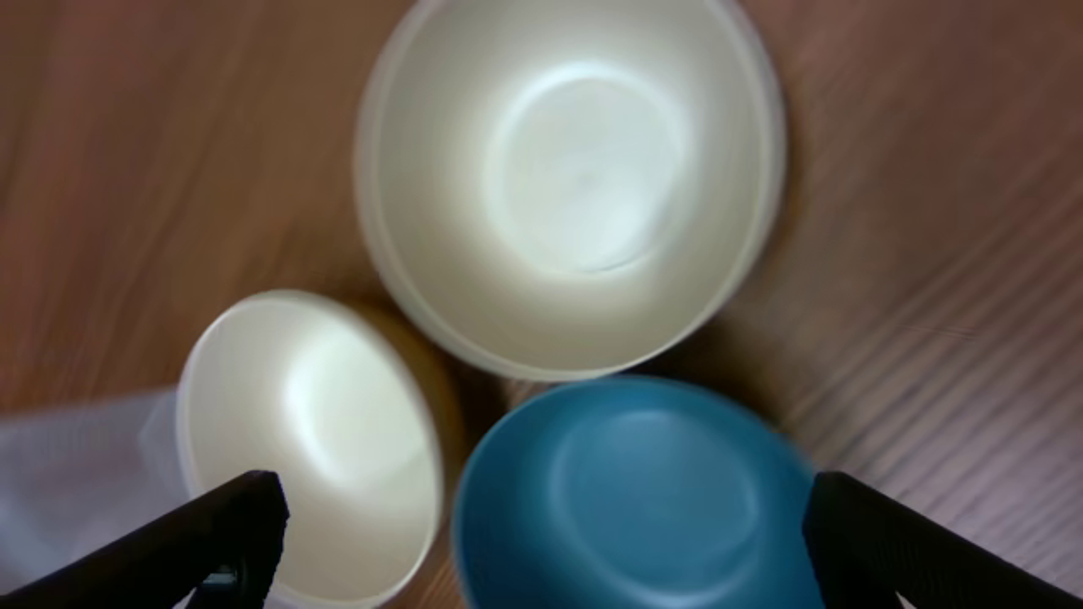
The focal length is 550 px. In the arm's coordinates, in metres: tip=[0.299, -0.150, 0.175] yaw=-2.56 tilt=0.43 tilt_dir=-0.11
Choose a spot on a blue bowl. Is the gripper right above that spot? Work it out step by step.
Blue bowl: at (630, 506)
Going straight down, the gripper lands at: (649, 338)
Offset right in the image ≈ -0.012 m
Offset up in the image ≈ -0.100 m
Image right, in the arm's axes = (cos(yaw), sin(yaw)) = (cos(-2.56), sin(-2.56)) = (-0.836, -0.549)
Image up, in the arm's axes = (-sin(yaw), cos(yaw)) = (0.549, -0.836)
Move = offset right × image right + offset up × image up = -0.012 × (-0.836, -0.549) + (-0.100) × (0.549, -0.836) = (-0.045, 0.090) m
New position = tip + move = (0.299, -0.150) + (-0.045, 0.090) = (0.254, -0.060) m
Length of the move = √((-0.045)² + 0.090²) = 0.101 m
Lined up (within 0.02 m)? 0.101 ≥ 0.02, so no
